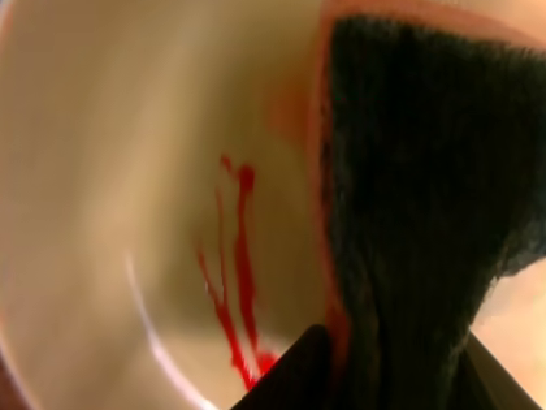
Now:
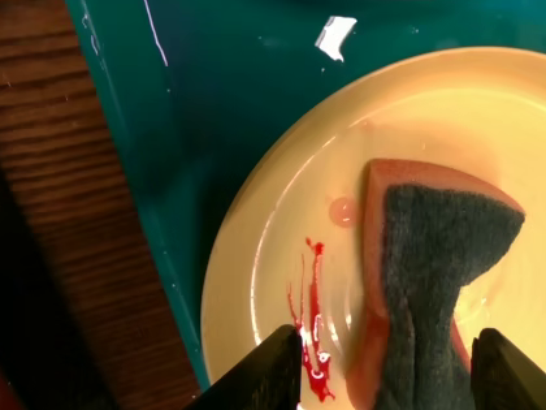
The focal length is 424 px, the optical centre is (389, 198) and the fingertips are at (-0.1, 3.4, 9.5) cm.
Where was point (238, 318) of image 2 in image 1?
[90, 299]
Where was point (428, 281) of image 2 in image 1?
[418, 259]
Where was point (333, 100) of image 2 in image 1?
out of view
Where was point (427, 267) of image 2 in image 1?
[417, 226]
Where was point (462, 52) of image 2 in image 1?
out of view
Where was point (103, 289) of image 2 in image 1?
out of view
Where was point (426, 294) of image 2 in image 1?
[413, 286]
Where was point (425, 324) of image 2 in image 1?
[400, 348]
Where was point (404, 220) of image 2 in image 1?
[370, 106]
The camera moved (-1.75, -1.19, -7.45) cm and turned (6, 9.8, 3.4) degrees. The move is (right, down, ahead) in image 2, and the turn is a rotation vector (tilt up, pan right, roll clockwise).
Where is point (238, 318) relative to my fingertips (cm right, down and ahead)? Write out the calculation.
Same point in image 1: (90, 299)
Lens distortion: small
With the camera's turn undone = (90, 299) rotated by (-6, -9.8, -3.4) degrees = (-40, 391)
Disparity in x = -40 - 238 = -278 px
Pixels from centre = -40 - 389 = -429 px
Depth = (focal length * move right - pixels from centre * move ahead) / disparity = (424 * (-1.75) - (-429) * (-7.45)) / (-278) = (-742 - 3196.05) / (-278) = -3938.05 / (-278) = 14.2 cm
Right of the camera = (x - centre x) * depth / focal length = (238 - 389) * 14.2 / 424 = -5.1 cm
Down from the camera = (y - centre y) * depth / focal length = (318 - 198) * 14.2 / 424 = 4.0 cm
From the fingertips = (right, down, depth) - fingertips = (-5.1, 4.0, 14.2) - (-0.1, 3.4, 9.5) = (-5.0, 0.6, 4.7) cm
Between the fingers? no
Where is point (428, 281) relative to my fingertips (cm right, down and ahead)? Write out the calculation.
Same point in image 1: (418, 259)
Lens distortion: small
With the camera's turn undone = (418, 259) rotated by (-6, -9.8, -3.4) degrees = (350, 306)
Disparity in x = 350 - 428 = -78 px
Pixels from centre = 350 - 389 = -39 px
Depth = (focal length * move right - pixels from centre * move ahead) / disparity = (424 * (-1.75) - (-39) * (-7.45)) / (-78) = (-742 - 290.55) / (-78) = -1032.55 / (-78) = 13.2 cm
Right of the camera = (x - centre x) * depth / focal length = (428 - 389) * 13.2 / 424 = 1.2 cm
Down from the camera = (y - centre y) * depth / focal length = (281 - 198) * 13.2 / 424 = 2.6 cm
From the fingertips = (right, down, depth) - fingertips = (1.2, 2.6, 13.2) - (-0.1, 3.4, 9.5) = (1.3, -0.8, 3.7) cm
Between the fingers? no
